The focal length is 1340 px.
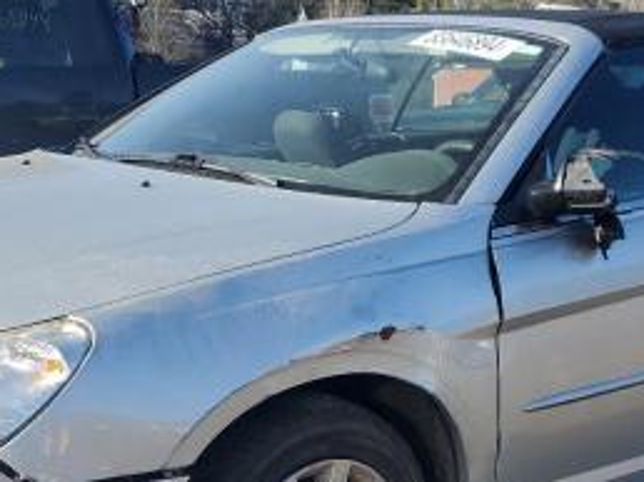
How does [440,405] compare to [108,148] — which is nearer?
[440,405]

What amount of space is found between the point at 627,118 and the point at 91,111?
439cm

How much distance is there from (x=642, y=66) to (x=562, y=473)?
51.4 inches

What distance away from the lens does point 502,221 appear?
3394mm

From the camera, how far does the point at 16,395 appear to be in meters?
2.53

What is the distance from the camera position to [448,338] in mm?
3159

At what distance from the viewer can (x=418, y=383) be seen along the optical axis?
10.2 ft

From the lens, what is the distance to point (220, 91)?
14.5ft

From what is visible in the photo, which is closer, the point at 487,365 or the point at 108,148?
the point at 487,365

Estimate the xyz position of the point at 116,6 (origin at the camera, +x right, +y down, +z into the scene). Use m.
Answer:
(-1.23, -1.38, 8.15)

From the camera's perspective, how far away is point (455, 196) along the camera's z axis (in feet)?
11.2

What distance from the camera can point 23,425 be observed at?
8.20 ft

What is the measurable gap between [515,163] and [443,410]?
0.72 meters

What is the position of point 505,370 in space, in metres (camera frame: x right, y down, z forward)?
(0.45, 0.32, 3.28)

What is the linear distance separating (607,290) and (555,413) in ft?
1.20

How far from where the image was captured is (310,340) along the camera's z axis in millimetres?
2890

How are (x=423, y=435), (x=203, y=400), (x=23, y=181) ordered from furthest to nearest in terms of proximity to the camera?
1. (x=23, y=181)
2. (x=423, y=435)
3. (x=203, y=400)

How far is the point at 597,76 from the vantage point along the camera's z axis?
12.6 ft

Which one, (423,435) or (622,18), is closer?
(423,435)

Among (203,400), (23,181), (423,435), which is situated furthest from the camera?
(23,181)

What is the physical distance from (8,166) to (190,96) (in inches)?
27.5

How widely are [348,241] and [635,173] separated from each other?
112cm

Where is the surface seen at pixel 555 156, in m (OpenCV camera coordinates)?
(0.62, -0.22, 3.64)
